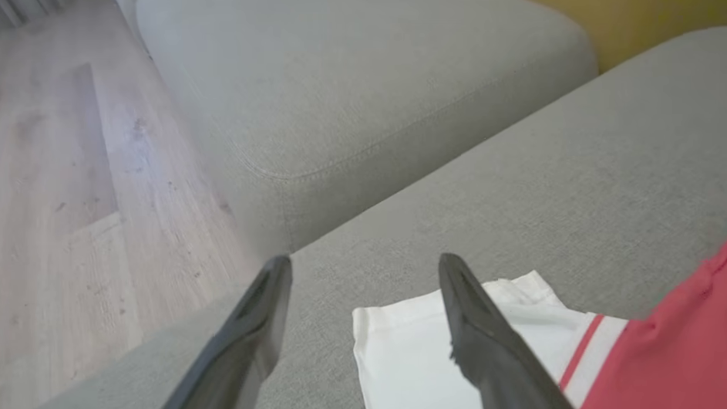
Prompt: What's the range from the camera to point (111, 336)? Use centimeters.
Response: 68.2cm

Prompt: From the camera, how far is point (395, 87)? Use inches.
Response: 18.6in

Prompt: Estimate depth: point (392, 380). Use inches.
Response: 7.8in

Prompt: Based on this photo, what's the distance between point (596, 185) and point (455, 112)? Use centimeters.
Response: 22.0cm

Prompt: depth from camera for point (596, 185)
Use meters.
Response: 0.280m

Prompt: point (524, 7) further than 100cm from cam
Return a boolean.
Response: false

